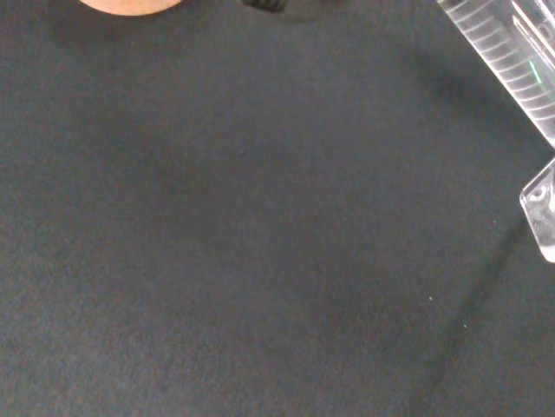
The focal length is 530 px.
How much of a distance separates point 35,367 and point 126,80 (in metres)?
0.12

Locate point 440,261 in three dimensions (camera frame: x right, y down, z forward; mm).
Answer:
(67, 22, 222)

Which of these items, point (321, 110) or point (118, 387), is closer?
point (118, 387)

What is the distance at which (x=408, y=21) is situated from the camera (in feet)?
0.79

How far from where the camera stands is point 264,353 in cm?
21.5

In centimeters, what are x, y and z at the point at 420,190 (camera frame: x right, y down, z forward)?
(6.0, -0.8, 22.7)

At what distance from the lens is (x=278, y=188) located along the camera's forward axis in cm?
22.7

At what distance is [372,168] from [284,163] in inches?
1.51

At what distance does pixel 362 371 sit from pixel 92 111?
159 mm

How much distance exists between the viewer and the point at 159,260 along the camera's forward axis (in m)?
0.22

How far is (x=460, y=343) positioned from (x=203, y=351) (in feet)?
0.34

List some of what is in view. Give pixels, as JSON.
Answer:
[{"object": "cork ring", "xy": [131, 4]}]

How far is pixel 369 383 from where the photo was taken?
214mm

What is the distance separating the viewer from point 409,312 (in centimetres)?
21.9

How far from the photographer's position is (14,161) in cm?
22.8

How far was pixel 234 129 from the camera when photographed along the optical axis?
0.760 feet
